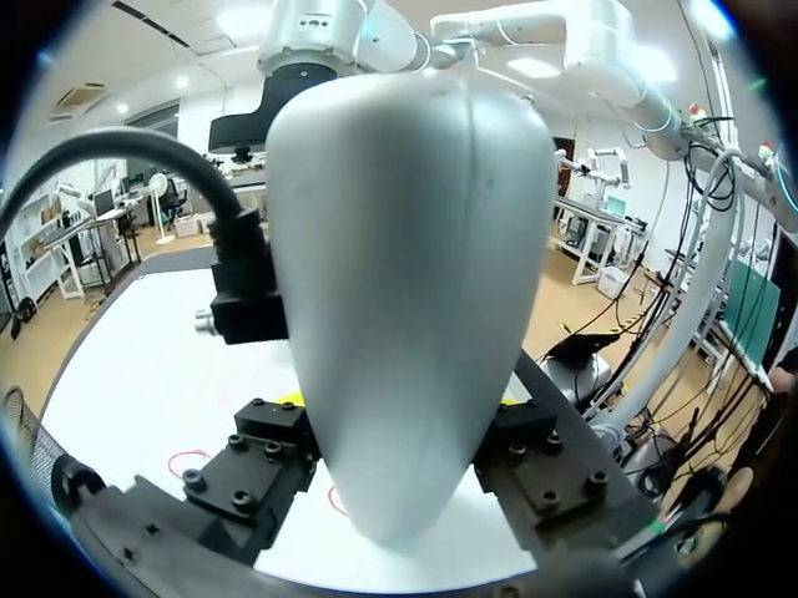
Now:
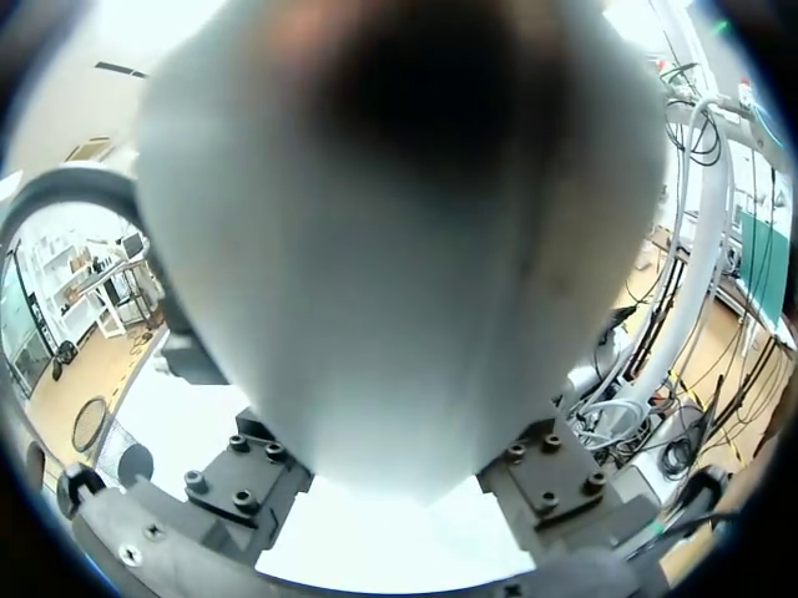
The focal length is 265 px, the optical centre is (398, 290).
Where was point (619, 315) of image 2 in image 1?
[602, 342]
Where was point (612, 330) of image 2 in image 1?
[592, 355]
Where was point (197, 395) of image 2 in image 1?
[139, 396]
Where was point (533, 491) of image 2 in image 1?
on the gripper
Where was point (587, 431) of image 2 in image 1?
hidden
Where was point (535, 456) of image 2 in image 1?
on the gripper
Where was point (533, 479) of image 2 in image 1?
on the gripper
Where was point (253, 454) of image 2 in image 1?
on the gripper
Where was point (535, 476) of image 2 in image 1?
on the gripper
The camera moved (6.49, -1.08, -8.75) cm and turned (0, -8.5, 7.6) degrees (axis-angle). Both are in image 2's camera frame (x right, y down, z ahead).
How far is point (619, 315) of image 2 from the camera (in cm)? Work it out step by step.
Match in image 1: (602, 342)
Lens distortion: too large to triangulate
Depth: about 76.3 cm
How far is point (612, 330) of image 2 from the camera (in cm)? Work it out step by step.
Match in image 1: (592, 355)
Lens distortion: too large to triangulate
Depth: about 82.5 cm
